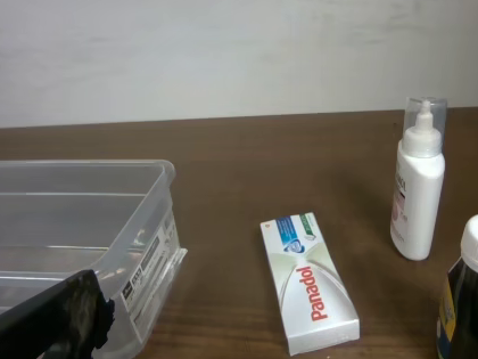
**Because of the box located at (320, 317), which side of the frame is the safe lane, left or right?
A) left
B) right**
A

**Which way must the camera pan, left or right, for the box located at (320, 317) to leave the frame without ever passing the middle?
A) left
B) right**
A

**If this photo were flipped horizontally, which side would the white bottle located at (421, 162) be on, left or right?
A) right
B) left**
B

